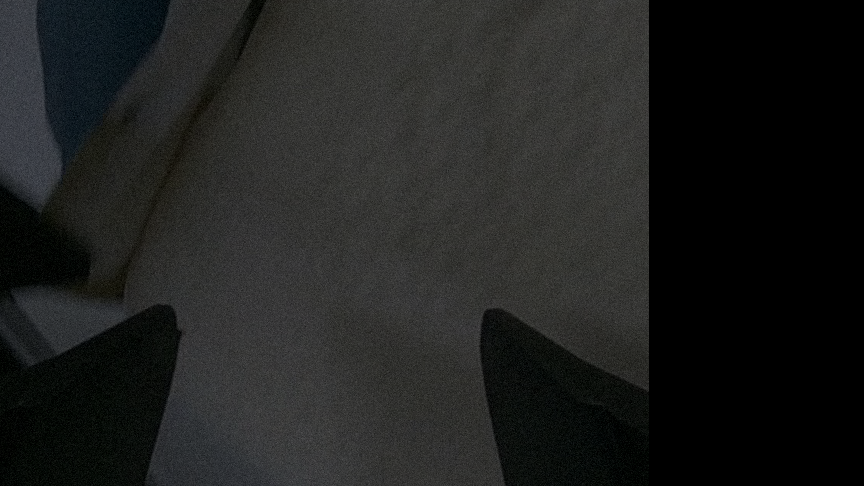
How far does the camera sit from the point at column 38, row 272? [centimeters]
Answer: The camera is 22.9 cm from the point at column 38, row 272.
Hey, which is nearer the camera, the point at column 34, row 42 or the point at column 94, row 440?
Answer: The point at column 94, row 440 is the nearer one.
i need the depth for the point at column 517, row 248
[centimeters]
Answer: I'd say 18.9 cm.
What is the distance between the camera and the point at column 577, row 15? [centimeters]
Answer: 17.7 cm, roughly.
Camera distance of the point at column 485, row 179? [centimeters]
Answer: 19.4 cm, roughly.
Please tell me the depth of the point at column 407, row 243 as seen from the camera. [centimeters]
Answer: It's roughly 21.1 cm from the lens.
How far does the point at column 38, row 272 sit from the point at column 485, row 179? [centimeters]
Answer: Approximately 16.6 cm.
